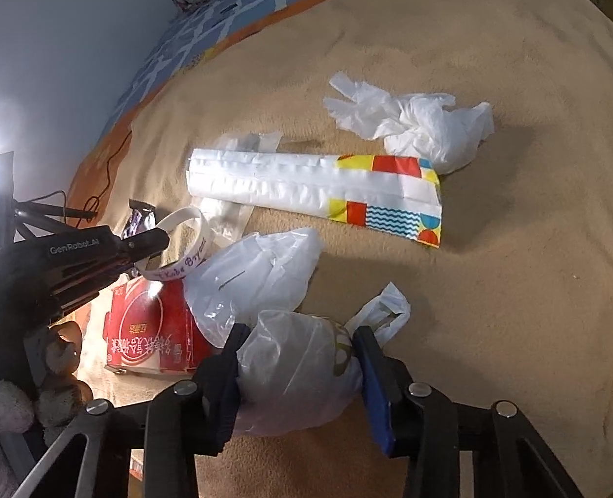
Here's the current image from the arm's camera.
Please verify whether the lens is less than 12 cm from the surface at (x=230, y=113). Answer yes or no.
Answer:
No
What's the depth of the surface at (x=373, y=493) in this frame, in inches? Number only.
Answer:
4.5
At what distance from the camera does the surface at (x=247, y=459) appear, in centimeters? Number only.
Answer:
15.3
